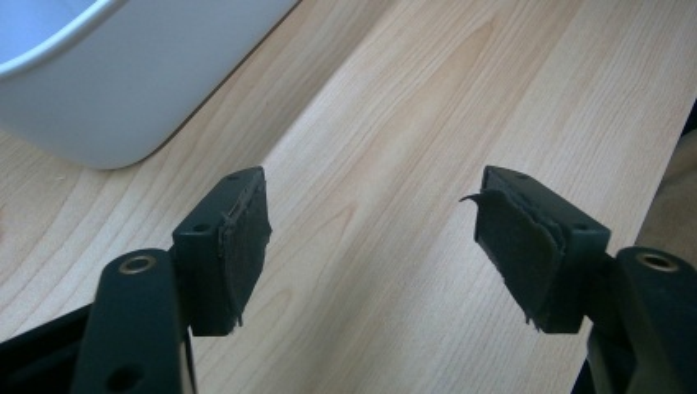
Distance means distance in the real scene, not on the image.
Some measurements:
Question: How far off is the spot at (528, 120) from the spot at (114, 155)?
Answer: Roughly 21 centimetres.

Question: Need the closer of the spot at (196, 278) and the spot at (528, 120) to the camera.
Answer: The spot at (196, 278).

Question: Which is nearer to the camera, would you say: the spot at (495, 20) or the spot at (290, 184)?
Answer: The spot at (290, 184).

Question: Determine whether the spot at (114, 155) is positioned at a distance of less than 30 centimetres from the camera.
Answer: Yes.

